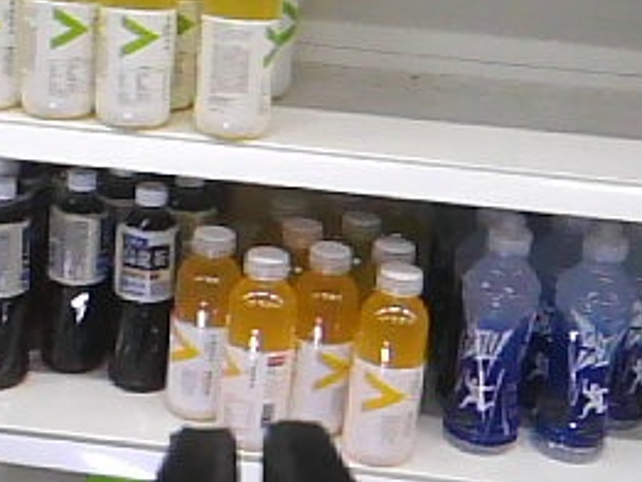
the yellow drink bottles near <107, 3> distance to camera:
99 centimetres
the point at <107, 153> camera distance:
101 centimetres
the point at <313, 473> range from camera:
11 centimetres
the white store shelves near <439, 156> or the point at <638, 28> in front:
The white store shelves near <439, 156>
